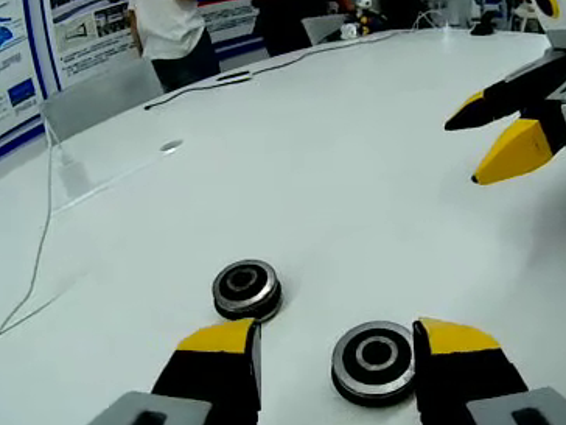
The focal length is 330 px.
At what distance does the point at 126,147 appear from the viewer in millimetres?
584

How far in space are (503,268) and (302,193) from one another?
0.610 feet

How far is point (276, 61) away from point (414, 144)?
36.19 inches

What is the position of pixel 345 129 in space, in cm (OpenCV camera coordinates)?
(8.1, -10.7, 41.2)

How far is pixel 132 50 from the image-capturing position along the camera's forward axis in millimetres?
1800

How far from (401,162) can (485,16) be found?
130.5 centimetres

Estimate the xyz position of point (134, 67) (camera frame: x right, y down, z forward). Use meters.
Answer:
(-0.522, -0.463, 0.962)

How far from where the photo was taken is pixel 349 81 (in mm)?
638

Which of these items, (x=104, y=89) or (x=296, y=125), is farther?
(x=104, y=89)

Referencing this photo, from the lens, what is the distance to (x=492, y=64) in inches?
22.81

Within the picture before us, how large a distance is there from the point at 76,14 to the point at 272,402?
220.7cm

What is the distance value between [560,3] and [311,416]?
0.283 m

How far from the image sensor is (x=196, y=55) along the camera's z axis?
1489mm

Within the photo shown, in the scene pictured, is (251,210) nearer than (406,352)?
No

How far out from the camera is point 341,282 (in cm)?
20.5

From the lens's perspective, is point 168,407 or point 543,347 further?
point 543,347

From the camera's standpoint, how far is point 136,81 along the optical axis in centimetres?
97.3

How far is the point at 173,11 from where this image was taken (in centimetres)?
128.3

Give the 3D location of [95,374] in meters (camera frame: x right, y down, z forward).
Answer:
(-0.128, 0.110, 0.176)

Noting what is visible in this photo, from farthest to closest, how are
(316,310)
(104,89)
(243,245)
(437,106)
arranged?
(104,89) > (437,106) > (243,245) > (316,310)

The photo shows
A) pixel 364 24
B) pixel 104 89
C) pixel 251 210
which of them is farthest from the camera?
pixel 364 24

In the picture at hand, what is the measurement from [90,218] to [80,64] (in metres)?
1.835

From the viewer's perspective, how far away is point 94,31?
5.175 ft
